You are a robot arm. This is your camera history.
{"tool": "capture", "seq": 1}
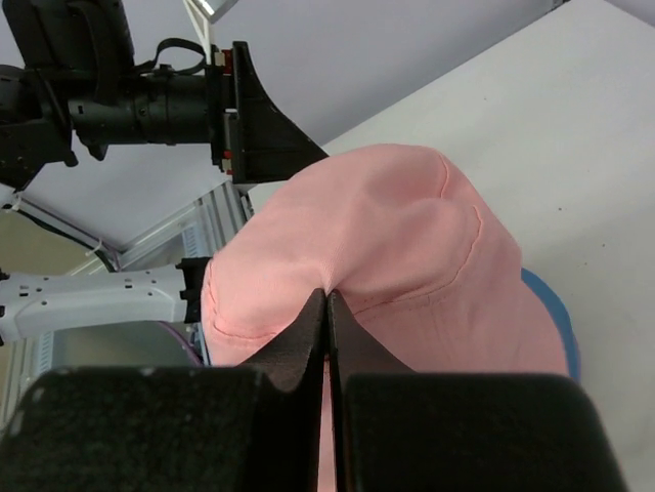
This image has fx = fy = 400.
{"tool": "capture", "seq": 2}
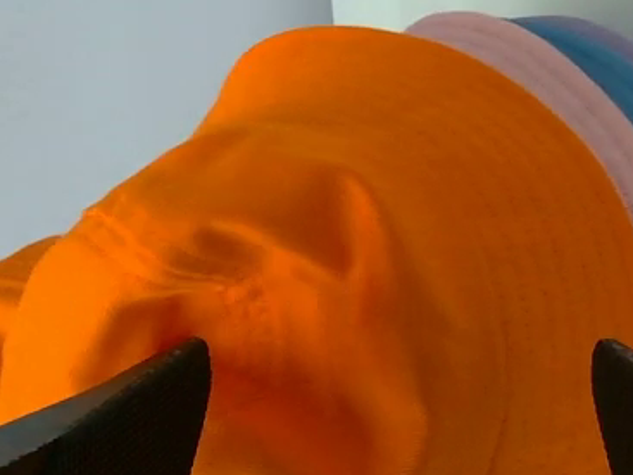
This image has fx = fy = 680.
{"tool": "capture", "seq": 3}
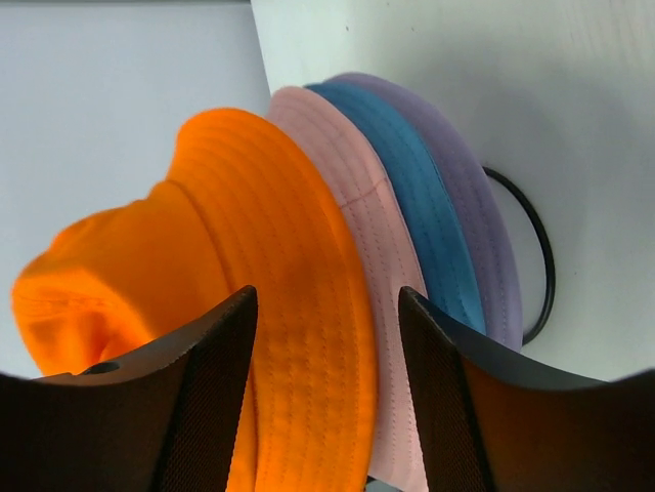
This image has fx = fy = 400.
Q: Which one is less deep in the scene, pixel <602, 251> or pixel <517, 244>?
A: Pixel <602, 251>
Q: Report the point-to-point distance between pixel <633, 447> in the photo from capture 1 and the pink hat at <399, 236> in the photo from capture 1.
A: Around 0.405 metres
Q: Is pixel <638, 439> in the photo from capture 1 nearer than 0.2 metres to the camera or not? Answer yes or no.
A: No
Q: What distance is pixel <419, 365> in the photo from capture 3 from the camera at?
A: Around 0.117 metres
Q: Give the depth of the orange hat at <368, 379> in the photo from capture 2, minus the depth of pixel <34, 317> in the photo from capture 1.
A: -0.280 metres
